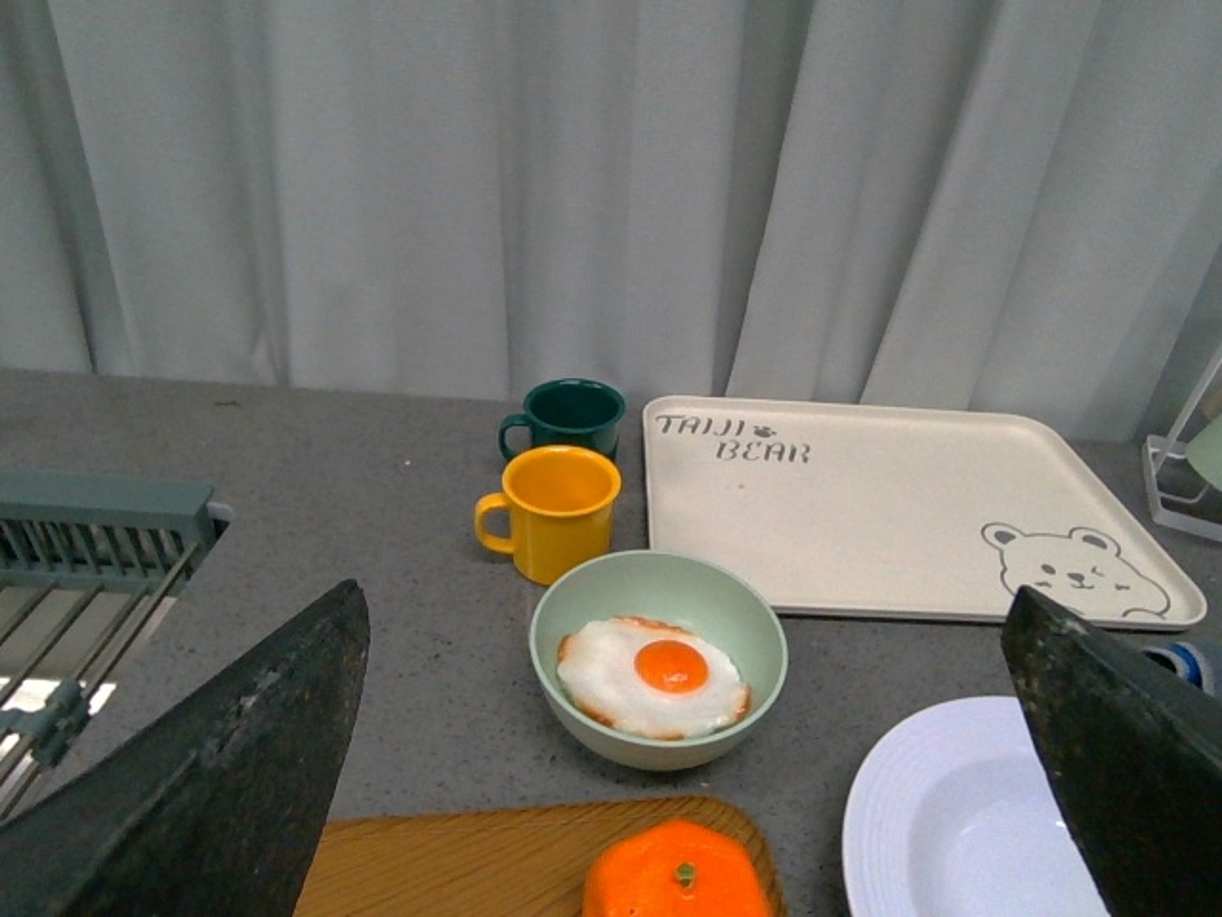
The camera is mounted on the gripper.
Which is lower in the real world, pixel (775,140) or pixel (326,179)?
pixel (326,179)

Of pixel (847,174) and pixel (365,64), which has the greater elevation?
pixel (365,64)

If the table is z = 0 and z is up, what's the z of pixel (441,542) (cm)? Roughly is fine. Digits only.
0

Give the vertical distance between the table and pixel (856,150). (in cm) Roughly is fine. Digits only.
24

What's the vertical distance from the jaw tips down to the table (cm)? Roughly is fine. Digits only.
28

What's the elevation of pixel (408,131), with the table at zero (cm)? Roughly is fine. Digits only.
24

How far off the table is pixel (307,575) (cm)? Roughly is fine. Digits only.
0

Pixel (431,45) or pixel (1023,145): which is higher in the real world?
pixel (431,45)

